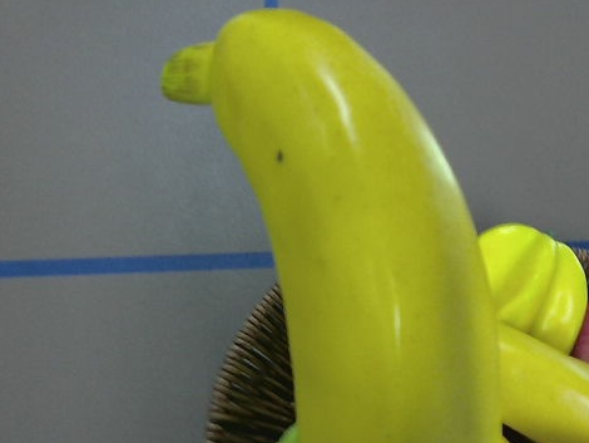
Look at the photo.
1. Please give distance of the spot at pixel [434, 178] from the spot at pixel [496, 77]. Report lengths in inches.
13.6 in.
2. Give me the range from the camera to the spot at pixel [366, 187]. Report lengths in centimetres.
11.1 cm.
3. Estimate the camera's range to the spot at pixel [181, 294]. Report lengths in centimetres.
34.5 cm.
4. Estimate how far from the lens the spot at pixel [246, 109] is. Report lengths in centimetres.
13.2 cm.
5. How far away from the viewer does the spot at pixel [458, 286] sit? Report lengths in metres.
0.110 m.
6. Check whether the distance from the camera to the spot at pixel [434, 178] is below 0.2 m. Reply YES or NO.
YES.
